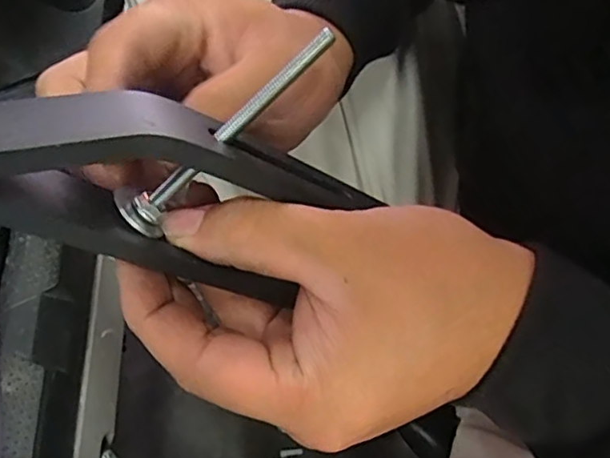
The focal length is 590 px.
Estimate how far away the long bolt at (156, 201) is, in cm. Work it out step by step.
Opposite edges: (119, 212), (336, 38)
Real size ≈ 9.0 cm
Size in the image = √((336 - 119)² + (212 - 38)²) = 278 px
Depth = focal length × real size / size in the image = 590 × 9.0 / 278 = 19.1 cm
